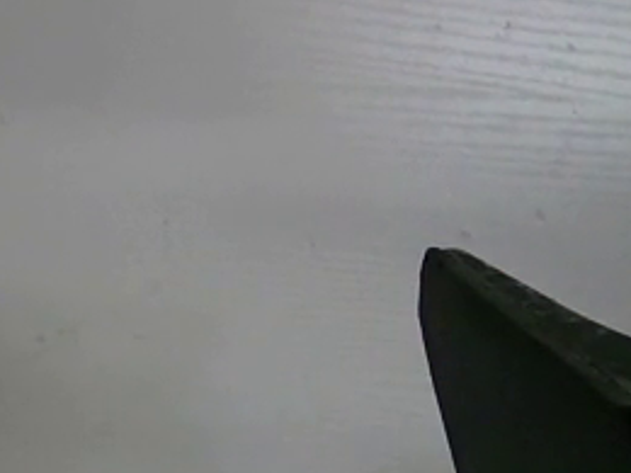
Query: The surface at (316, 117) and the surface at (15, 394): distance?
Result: Looks like 13.1 centimeters.
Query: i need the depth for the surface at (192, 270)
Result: Somewhere near 30.2 centimeters.
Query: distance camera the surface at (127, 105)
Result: 29.7 centimeters, roughly.
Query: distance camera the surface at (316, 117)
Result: 30.4 centimeters, roughly.
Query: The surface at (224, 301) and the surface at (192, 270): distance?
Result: They're about 1.4 centimeters apart.
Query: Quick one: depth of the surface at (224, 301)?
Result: Approximately 30.3 centimeters.
